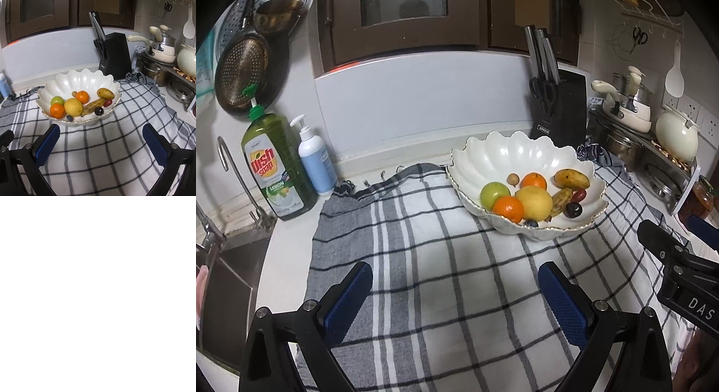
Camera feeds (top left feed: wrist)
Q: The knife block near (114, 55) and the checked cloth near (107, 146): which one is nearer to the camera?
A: the checked cloth
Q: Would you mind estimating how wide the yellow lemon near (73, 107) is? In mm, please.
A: 59 mm
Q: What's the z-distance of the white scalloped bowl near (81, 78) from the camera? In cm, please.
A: 43 cm
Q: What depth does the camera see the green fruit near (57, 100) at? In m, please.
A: 0.30 m
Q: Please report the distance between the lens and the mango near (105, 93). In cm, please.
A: 32 cm
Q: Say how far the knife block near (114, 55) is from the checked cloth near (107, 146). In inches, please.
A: 14 in
